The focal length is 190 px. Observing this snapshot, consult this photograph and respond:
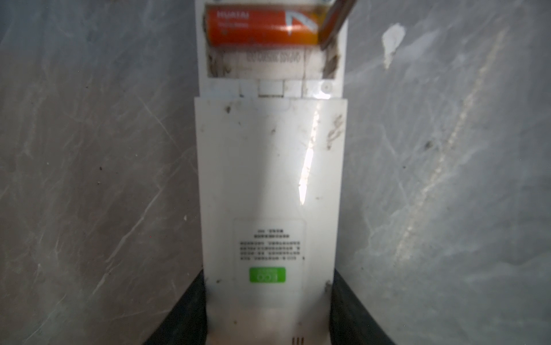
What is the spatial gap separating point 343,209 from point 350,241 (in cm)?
1.5

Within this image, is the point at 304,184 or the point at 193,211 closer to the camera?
the point at 304,184

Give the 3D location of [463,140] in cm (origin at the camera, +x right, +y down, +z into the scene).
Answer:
(7.2, -1.0, 7.2)

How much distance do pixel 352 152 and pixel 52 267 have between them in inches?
10.18

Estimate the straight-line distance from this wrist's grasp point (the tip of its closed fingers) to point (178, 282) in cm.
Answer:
7.1

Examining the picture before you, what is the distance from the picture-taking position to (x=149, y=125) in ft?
0.36

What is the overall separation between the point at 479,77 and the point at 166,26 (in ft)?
0.44

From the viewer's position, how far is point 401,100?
0.245 feet

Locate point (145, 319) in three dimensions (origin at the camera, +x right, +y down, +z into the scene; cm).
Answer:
(-9.3, 10.6, 14.6)

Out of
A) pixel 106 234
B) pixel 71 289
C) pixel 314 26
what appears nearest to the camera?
pixel 314 26

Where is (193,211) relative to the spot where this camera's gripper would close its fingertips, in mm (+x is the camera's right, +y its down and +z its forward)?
(-43, -28, 19)

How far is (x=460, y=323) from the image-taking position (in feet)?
0.27

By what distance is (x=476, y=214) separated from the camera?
75 mm

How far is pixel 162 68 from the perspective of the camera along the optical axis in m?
0.10

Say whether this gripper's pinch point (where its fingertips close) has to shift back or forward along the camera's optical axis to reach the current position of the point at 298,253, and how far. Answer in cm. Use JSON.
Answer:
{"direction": "back", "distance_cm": 1.7}

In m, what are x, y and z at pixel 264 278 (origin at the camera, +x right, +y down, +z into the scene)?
(-0.002, 0.042, 0.079)

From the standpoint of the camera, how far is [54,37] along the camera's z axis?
120 mm

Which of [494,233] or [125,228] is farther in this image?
[125,228]

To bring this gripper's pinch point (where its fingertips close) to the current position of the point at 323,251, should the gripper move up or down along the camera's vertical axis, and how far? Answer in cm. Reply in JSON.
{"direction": "up", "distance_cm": 2.1}

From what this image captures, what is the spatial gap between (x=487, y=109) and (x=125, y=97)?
0.551 feet

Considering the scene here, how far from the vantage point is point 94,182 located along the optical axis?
0.13 metres

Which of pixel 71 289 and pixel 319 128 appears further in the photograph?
pixel 71 289

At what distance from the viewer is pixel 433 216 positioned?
79mm

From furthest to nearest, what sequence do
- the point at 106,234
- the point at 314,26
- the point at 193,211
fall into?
1. the point at 106,234
2. the point at 193,211
3. the point at 314,26

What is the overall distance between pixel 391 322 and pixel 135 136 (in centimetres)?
16.5

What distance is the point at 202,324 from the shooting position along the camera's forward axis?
0.259 feet

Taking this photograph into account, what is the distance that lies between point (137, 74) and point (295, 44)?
0.09 m
